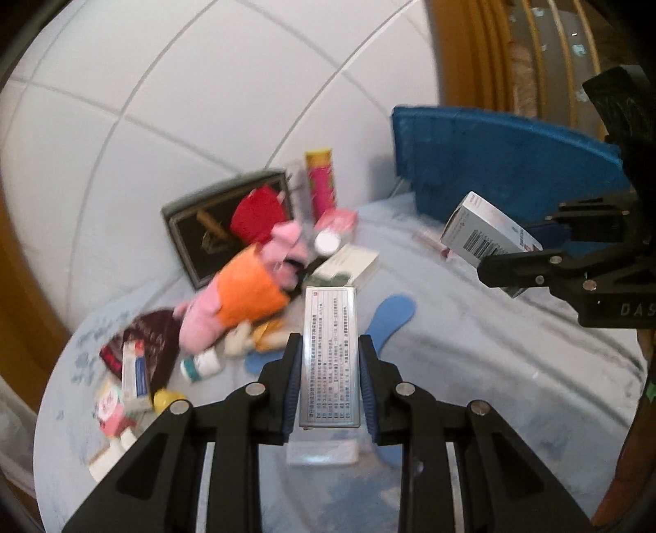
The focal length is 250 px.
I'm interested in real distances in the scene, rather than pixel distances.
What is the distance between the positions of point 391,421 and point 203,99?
26.33 inches

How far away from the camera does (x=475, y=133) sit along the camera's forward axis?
0.363m

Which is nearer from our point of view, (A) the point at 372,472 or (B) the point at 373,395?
(B) the point at 373,395

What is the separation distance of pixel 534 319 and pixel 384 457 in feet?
1.065

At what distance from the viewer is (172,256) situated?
581mm

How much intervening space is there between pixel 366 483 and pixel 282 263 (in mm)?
292

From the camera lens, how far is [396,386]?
81 mm

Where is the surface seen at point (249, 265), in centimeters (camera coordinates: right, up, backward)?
(-10.5, 1.7, -33.0)

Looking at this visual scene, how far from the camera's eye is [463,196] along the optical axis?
0.464 m

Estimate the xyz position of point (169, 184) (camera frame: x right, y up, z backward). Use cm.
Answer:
(-38.1, 22.5, -49.7)

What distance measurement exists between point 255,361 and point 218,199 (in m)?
0.315

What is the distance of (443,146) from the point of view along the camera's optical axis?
0.447 meters

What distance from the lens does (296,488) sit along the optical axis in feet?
0.617

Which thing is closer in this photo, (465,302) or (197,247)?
(465,302)

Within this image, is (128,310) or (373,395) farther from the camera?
(128,310)

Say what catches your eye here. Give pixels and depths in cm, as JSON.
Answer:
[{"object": "cloth", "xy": [492, 369], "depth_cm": 26.4}, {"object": "silver medicine box", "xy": [330, 353], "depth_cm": 11.3}, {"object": "dark framed box", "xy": [205, 230], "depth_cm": 45.0}, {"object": "blue container", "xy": [500, 164], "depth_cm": 34.9}, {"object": "white tiled wall", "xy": [205, 82], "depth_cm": 41.1}, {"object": "pink-yellow tube", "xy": [322, 181], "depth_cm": 57.5}]

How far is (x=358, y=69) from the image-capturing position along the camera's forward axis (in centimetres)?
55.7

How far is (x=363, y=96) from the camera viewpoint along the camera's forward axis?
24.16 inches
